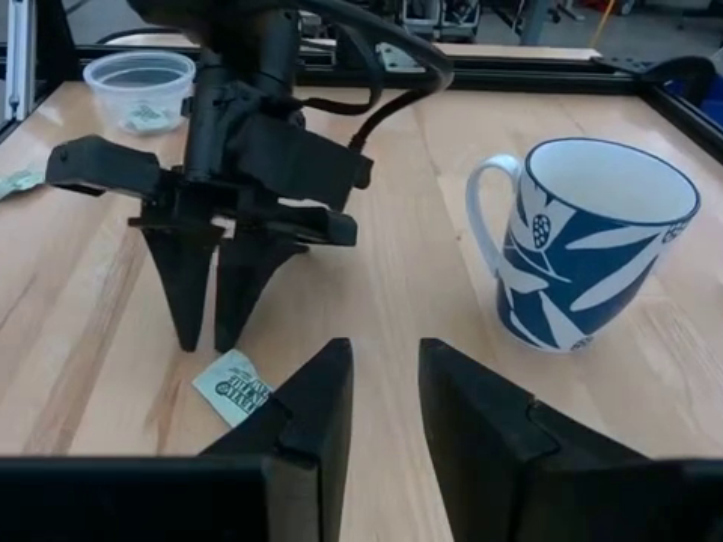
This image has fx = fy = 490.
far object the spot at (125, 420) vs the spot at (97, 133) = spot at (97, 133)
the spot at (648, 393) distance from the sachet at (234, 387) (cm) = 23.4
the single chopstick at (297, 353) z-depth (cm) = single chopstick not found
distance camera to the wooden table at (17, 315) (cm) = 28.7
